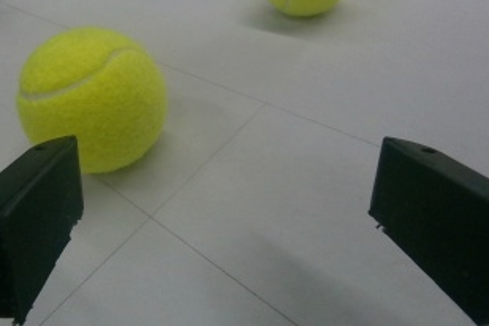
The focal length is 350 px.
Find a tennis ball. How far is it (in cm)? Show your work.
Position in the image: (92, 92)
Edges: (29, 59), (158, 136)
Size in pixels = √((158 − 29)² + (136 − 59)²) = 150 px
Actual size ≈ 6.2 cm
Depth = focal length × actual size / size in pixels = 350 × 6.2 / 150 = 14.5 cm
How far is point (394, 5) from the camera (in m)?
0.259
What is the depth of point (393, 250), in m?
0.127
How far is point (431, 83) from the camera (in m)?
0.191
